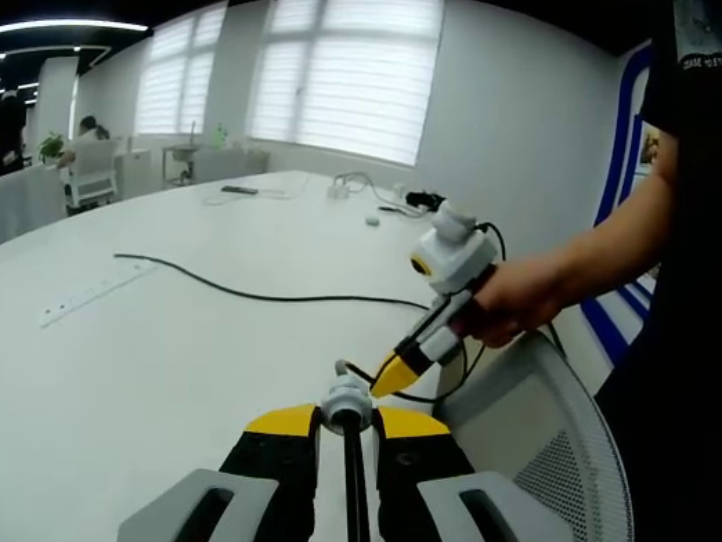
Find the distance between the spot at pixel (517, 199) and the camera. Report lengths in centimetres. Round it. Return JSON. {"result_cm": 213}
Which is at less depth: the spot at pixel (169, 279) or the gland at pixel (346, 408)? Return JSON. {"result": "gland at pixel (346, 408)"}
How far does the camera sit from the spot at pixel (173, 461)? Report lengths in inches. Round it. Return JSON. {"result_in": 8}
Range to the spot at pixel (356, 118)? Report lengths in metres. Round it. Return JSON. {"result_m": 2.38}
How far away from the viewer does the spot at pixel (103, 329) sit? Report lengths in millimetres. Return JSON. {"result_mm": 313}
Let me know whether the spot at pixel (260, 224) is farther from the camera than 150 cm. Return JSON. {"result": false}
